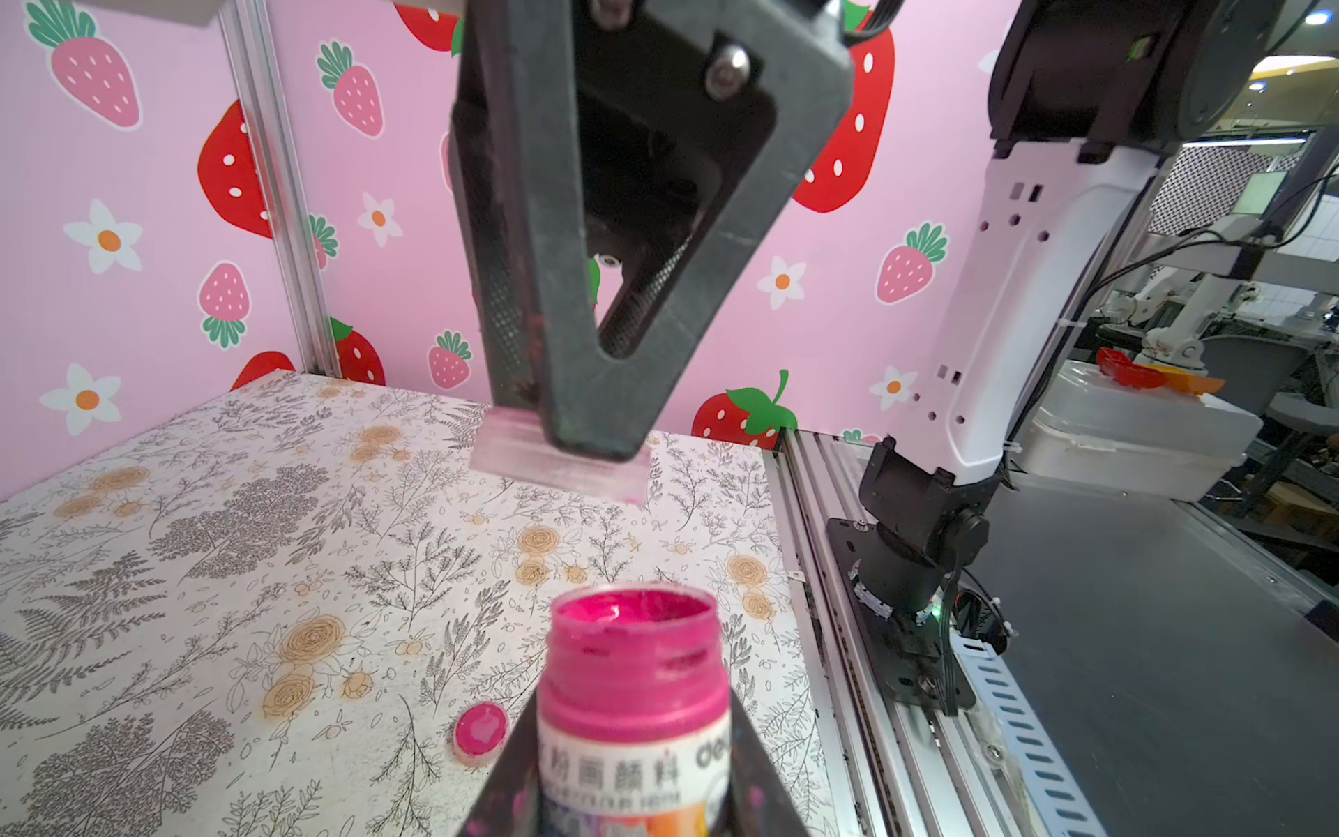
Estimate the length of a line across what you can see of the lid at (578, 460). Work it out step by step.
True span ≈ 3.4 cm
Edge pixels: (476, 434), (649, 478)
Apparent span = √((649 - 476)² + (478 - 434)²) = 179 px
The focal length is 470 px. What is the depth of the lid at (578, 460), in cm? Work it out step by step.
Depth = focal length · true span / apparent span = 470 · 3.4 / 179 = 8.9 cm
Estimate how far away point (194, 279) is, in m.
0.529
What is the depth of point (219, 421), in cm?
53.7
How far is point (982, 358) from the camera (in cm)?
30.4
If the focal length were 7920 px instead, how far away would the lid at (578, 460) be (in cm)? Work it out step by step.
Depth = focal length · true span / apparent span = 7920 · 3.4 / 179 = 150.4 cm
